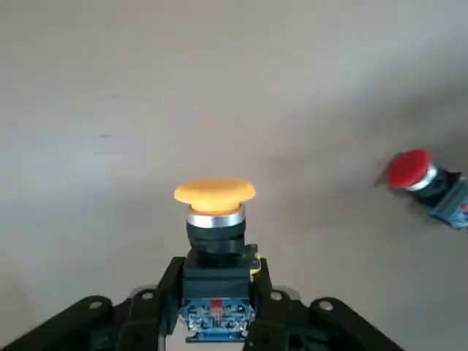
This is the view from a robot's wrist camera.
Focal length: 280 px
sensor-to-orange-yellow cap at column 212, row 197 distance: 0.124 m
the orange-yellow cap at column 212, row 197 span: 0.037 m
